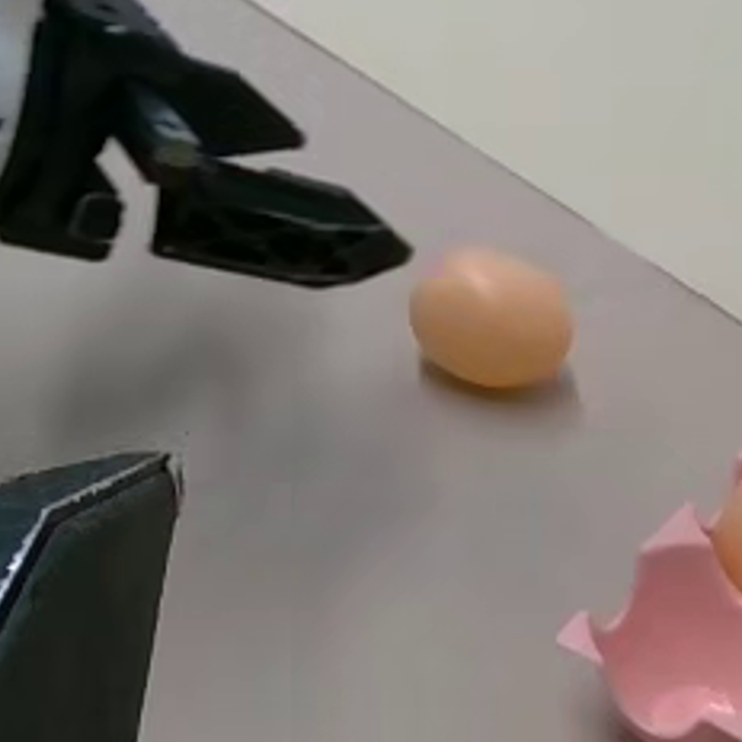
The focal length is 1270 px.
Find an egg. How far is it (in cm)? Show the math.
Pixel: (490, 315)
Opposite edges: (411, 302), (573, 342)
Apparent span = √((573 − 411)² + (342 − 302)²) = 167 px
Real span ≈ 4.9 cm
Depth = focal length × real span / apparent span = 1270 × 4.9 / 167 = 37.3 cm
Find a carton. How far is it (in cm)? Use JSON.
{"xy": [654, 657], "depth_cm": 27.9}
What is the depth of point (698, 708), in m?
0.268
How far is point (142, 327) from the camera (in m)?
0.399
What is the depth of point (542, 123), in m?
0.566
